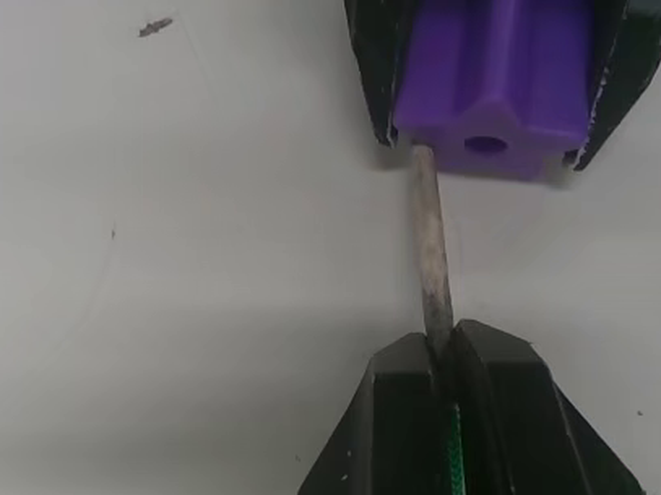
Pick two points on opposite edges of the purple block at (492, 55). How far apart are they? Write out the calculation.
Real size: about 2.8 cm
Endpoints: (410, 46), (588, 67)
Size in pixels = sqrt((588 - 410)^2 + (67 - 46)^2) = 179 px
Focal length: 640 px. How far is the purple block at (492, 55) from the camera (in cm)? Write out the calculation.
Distance from the camera = focal length * real size / size in pixels = 640 * 2.8 / 179 = 10.0 cm
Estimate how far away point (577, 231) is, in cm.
11.6
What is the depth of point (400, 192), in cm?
12.0
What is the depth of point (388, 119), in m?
0.106
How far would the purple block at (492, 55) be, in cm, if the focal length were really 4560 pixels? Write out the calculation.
Distance from the camera = focal length * real size / size in pixels = 4560 * 2.8 / 179 = 71.3 cm
